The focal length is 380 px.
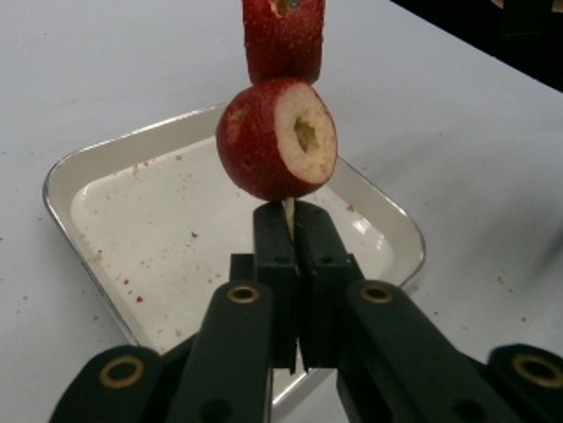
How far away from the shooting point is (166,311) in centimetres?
15.8

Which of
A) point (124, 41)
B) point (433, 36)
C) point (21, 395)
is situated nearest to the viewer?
point (21, 395)

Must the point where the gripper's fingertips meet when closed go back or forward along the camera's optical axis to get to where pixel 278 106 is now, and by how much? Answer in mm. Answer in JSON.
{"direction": "back", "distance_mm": 30}

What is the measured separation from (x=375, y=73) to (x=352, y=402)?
0.339 meters

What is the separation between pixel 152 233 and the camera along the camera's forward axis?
18.2 centimetres

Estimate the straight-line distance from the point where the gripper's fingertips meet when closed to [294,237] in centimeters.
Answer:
2.0

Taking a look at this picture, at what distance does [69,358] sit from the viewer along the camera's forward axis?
0.456 feet

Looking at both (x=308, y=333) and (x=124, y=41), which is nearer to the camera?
(x=308, y=333)

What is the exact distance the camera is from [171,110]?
251 millimetres

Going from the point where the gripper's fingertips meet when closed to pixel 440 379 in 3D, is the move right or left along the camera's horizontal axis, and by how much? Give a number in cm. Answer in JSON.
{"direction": "right", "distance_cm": 2.1}

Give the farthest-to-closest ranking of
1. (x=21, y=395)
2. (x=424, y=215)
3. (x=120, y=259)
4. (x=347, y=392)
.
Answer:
1. (x=424, y=215)
2. (x=120, y=259)
3. (x=21, y=395)
4. (x=347, y=392)

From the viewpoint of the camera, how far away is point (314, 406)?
15.2cm

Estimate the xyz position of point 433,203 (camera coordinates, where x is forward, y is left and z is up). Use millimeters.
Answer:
(254, -97, 5)

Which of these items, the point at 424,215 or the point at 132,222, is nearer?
the point at 132,222

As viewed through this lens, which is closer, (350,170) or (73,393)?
(73,393)

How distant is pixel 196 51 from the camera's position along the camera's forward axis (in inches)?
12.19

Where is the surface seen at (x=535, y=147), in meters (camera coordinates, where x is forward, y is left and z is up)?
(0.334, -0.209, 0.053)

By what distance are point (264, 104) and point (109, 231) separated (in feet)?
0.418

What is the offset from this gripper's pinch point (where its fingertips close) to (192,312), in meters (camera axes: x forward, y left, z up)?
(0.048, 0.039, -0.037)

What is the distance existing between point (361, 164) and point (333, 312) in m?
0.198

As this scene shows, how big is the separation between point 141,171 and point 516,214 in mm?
242

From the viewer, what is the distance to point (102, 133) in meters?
0.222

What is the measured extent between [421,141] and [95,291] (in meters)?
0.249

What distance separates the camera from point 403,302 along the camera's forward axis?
70 millimetres

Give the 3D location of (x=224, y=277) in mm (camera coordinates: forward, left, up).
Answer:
(176, 27, -31)

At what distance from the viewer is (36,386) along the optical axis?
130 millimetres

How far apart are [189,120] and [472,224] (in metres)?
0.187
